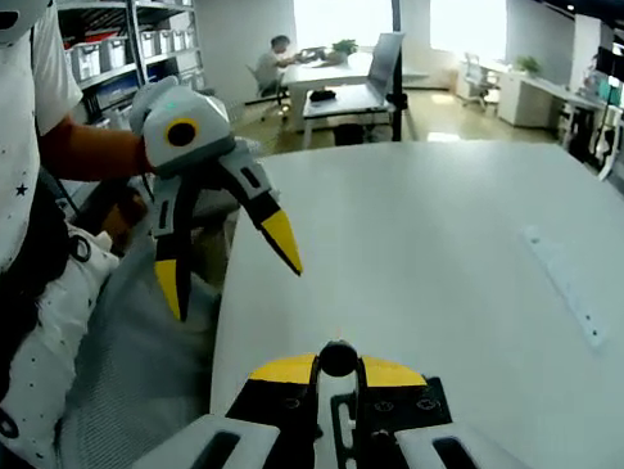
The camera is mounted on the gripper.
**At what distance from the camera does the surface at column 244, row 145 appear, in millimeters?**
240mm.

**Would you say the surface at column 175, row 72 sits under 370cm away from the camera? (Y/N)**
Y.

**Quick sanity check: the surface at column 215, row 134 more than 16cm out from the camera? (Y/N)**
Y.

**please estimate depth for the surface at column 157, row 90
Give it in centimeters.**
18.6cm.

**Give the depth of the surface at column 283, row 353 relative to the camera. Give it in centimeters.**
34.6cm.

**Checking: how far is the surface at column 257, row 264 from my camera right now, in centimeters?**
47.7cm.

